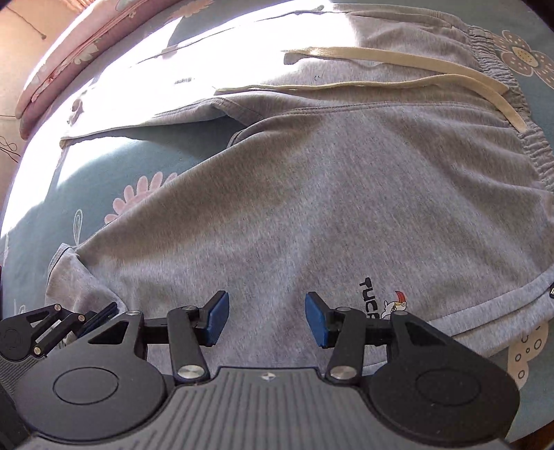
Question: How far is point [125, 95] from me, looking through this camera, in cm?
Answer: 37.3 centimeters.

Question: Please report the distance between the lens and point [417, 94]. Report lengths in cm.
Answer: 17.9 centimeters.

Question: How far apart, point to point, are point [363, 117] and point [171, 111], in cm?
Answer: 22.9 centimeters.

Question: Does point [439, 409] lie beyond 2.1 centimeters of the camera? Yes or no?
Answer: Yes.

